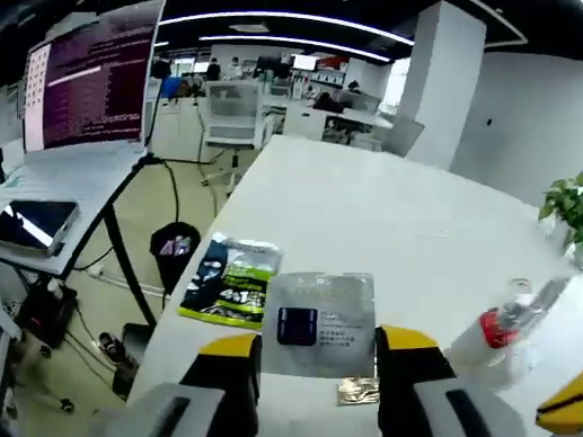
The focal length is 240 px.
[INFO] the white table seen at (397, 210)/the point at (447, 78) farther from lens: the point at (447, 78)
